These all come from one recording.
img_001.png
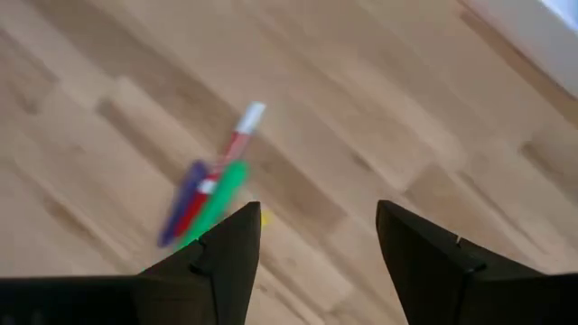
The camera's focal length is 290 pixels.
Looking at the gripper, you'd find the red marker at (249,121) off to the left in this shot.
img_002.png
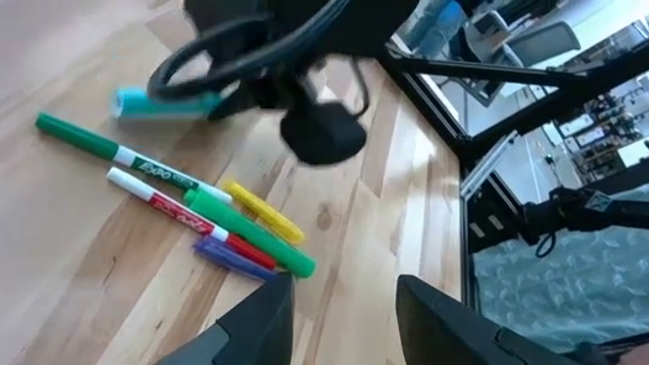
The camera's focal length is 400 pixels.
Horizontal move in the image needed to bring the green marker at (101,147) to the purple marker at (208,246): right.
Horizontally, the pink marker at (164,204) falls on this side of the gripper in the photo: left
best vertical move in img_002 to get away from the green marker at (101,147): down
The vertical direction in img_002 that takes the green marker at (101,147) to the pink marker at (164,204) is down.
